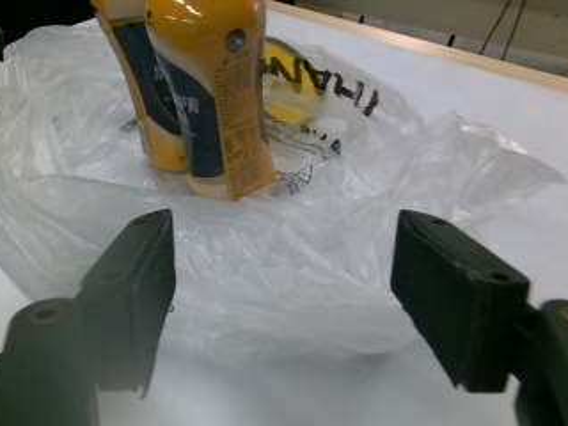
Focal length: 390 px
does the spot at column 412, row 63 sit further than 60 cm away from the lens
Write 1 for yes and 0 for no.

0

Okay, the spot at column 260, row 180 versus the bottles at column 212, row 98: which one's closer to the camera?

The bottles at column 212, row 98

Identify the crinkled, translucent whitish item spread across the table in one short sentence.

It is a thin plastic bag.

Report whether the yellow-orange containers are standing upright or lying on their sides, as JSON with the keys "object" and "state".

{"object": "yellow-orange containers", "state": "upright"}

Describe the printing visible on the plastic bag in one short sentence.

It has large black capital letters, including "THAN", and a yellow shape printed on it.

